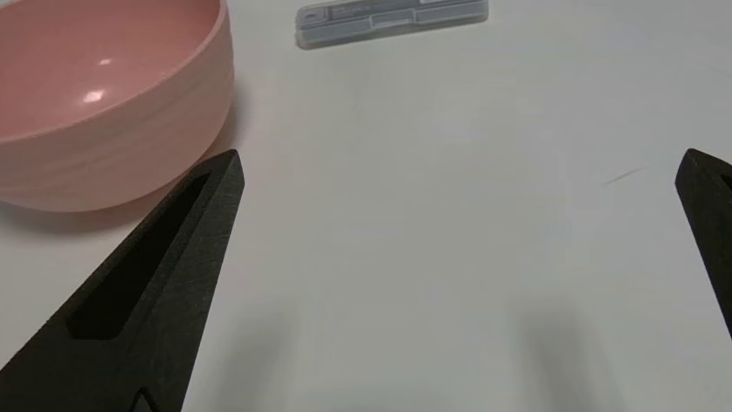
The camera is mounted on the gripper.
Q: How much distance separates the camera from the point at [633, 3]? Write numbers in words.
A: Fourteen inches
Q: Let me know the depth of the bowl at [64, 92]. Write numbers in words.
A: Thirteen inches
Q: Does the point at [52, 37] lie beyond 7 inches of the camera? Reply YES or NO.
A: YES
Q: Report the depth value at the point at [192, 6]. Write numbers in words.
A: Twelve inches
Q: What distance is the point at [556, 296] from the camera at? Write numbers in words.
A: Eight inches
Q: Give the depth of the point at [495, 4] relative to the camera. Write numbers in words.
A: Fifteen inches
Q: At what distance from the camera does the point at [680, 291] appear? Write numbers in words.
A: Eight inches
